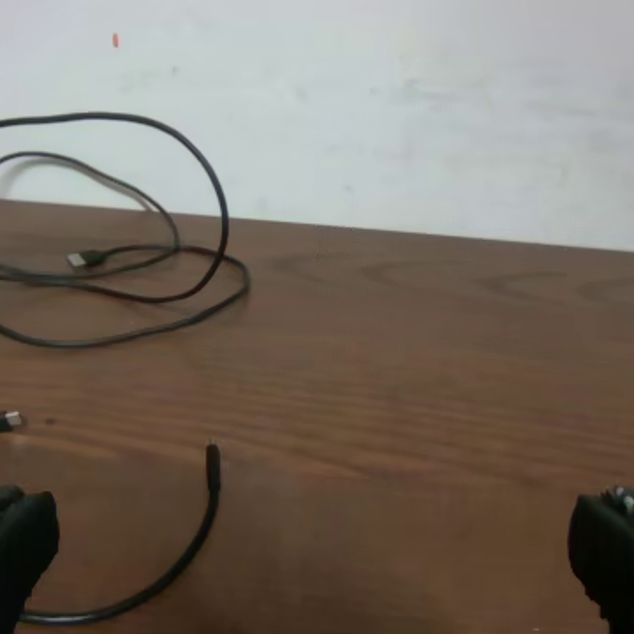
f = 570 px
The straight-line distance between the gripper tips and the small plug at pixel (2,421) is 29 cm.
